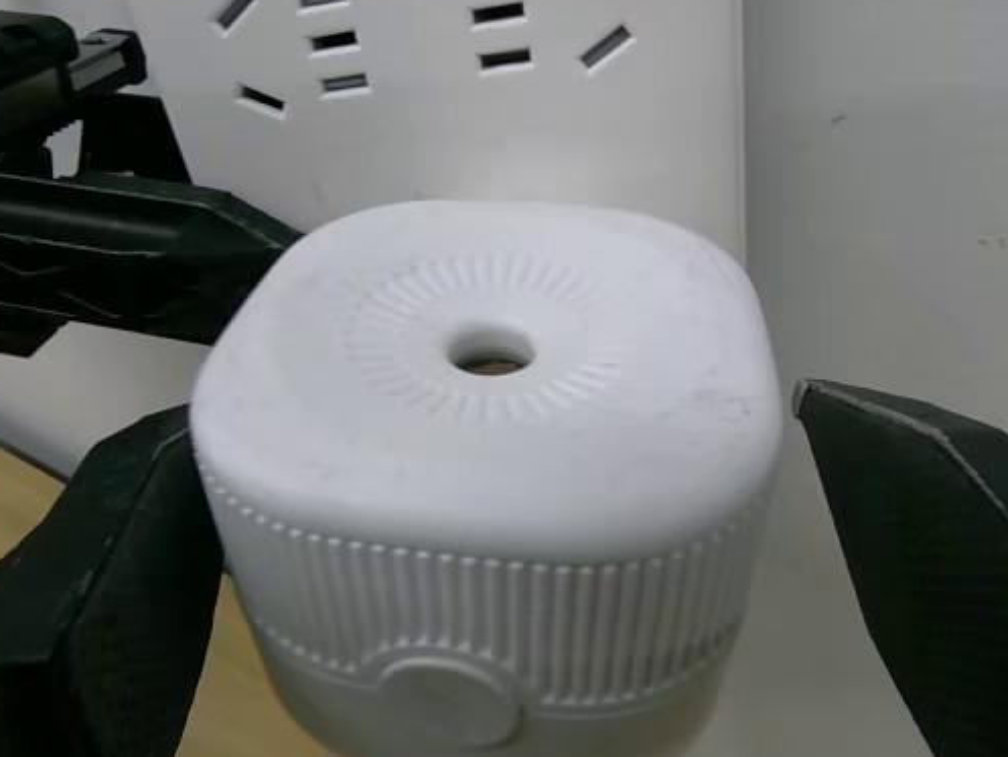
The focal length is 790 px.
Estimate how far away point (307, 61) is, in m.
0.114
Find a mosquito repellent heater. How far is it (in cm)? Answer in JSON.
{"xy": [489, 524], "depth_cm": 6.3}
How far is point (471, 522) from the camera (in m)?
0.063
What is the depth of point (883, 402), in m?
0.082
